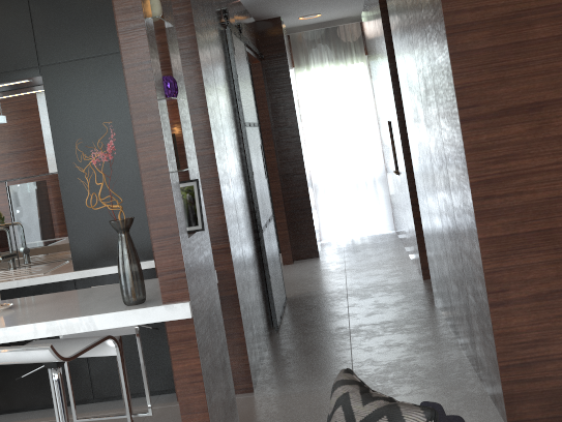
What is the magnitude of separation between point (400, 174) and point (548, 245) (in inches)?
174

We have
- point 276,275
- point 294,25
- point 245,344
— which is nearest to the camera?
point 245,344

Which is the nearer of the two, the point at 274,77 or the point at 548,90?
the point at 548,90

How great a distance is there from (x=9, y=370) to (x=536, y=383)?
289cm

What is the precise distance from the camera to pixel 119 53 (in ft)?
16.2

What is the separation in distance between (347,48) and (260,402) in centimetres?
673

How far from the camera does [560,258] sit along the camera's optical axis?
12.4 ft

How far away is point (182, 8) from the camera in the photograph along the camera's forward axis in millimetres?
4756

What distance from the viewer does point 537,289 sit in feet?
12.4

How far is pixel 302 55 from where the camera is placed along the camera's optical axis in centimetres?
1078

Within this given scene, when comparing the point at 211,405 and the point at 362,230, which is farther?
the point at 362,230

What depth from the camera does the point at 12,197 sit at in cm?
573

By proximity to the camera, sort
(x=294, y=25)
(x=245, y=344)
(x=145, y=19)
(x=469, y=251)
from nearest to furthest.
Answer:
(x=145, y=19) < (x=469, y=251) < (x=245, y=344) < (x=294, y=25)

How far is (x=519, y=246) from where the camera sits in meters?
3.78

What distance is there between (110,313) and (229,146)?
2188mm

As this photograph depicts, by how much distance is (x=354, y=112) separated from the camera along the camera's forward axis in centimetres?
1076

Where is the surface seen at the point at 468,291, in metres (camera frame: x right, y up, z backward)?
(0.88, -0.38, -4.45)

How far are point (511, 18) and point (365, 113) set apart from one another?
23.2 feet

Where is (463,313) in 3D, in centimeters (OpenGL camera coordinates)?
(94, -53, -485)

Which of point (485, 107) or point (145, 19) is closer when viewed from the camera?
point (145, 19)

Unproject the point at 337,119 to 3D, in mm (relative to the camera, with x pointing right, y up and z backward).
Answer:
(664, 1079, -10785)

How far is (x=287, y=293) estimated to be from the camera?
25.6 ft

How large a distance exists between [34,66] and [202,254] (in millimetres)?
1776
